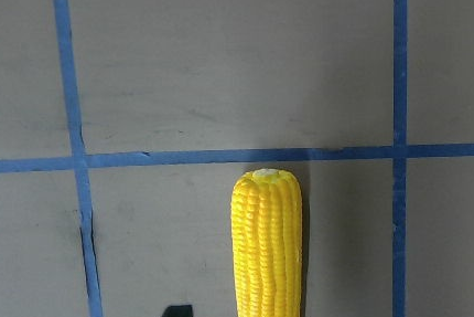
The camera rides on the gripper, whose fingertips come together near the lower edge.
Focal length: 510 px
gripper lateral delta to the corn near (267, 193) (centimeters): left: 3.8
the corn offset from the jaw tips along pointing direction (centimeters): 18.1
